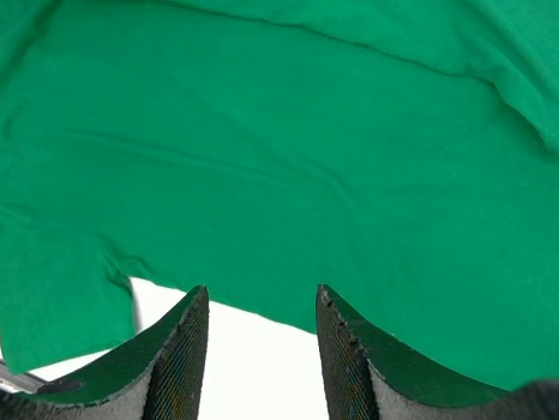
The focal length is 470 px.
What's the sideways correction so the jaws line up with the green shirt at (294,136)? 22mm to the right
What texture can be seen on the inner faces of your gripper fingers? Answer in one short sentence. They have a row of raised ridges.
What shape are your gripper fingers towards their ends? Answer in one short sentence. They taper to narrow tips.
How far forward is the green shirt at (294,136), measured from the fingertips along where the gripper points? 208mm
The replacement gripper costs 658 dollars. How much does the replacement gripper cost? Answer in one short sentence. The replacement gripper costs 658 dollars.
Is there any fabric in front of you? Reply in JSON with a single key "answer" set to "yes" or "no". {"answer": "yes"}
